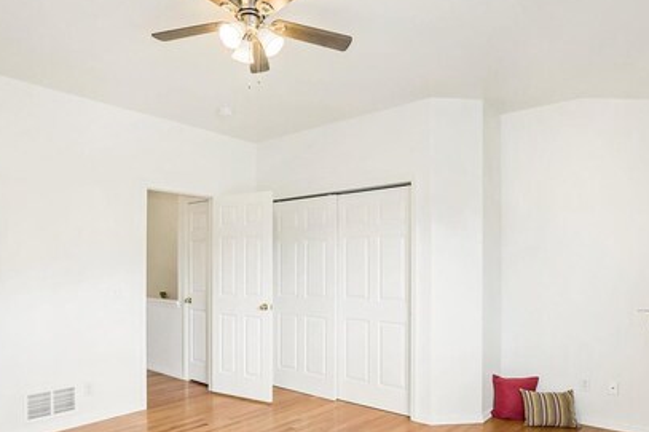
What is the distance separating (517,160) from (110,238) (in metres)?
3.68

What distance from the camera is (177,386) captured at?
15.9ft

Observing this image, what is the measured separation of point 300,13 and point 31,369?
3.23 meters

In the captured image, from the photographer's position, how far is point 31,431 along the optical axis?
3355 mm

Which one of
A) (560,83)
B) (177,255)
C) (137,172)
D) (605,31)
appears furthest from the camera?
(177,255)

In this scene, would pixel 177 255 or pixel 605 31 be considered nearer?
pixel 605 31

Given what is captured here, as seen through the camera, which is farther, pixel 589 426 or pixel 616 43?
pixel 589 426

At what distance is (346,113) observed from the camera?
431 centimetres

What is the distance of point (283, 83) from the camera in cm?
361

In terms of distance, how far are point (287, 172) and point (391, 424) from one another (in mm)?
2760

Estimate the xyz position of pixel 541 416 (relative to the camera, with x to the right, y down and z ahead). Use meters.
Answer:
(1.77, 1.64, 3.48)

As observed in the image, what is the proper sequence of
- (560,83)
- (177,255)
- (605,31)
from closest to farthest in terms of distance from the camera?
(605,31) < (560,83) < (177,255)

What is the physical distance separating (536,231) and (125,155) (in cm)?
371

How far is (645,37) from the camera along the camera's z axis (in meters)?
2.69

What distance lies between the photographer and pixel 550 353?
3769mm

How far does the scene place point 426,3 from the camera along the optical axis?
98.0 inches

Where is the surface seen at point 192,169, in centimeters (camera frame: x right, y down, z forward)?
(-132, -44, 464)

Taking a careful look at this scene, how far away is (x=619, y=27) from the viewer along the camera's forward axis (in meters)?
2.61

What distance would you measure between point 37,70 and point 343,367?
3492mm

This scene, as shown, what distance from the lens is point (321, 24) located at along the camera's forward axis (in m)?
2.73

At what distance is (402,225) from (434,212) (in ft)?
1.15

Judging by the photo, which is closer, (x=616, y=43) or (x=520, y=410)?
(x=616, y=43)

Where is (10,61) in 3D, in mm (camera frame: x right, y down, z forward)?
(-2136, -1033, 3253)
